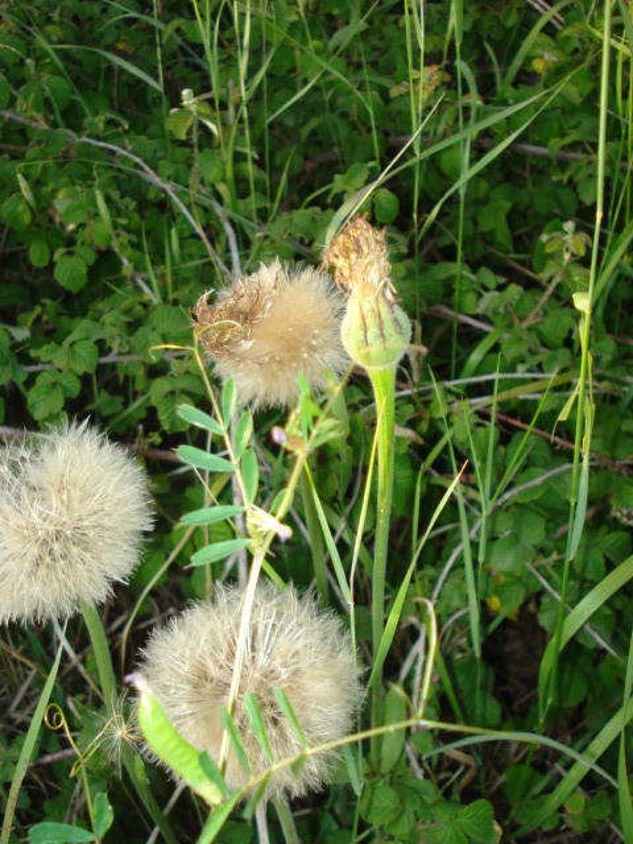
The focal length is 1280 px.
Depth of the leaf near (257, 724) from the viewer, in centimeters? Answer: 28.1 centimeters
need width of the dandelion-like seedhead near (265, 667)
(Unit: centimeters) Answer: 4.8 centimeters
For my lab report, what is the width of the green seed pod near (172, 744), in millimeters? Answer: 7 millimeters
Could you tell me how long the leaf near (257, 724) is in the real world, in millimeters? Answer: 17 millimeters
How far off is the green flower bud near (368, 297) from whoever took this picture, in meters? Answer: 0.299 meters
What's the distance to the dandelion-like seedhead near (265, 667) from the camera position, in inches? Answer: 13.0 inches
